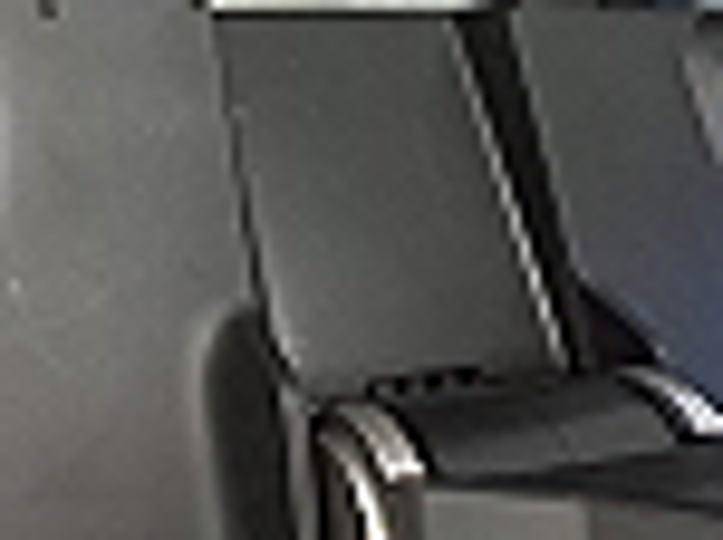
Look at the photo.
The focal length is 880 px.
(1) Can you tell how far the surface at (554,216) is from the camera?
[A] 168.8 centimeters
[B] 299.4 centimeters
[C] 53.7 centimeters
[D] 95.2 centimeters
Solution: [C]
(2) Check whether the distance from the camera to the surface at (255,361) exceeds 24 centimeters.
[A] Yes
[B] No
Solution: [A]
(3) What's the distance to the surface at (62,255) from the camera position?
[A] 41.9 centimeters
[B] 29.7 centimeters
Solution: [A]
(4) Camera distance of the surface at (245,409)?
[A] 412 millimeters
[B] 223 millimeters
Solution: [A]
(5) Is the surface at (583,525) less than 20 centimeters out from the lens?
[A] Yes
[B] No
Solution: [B]
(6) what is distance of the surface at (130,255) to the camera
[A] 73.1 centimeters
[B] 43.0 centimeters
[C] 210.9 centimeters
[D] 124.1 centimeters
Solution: [B]
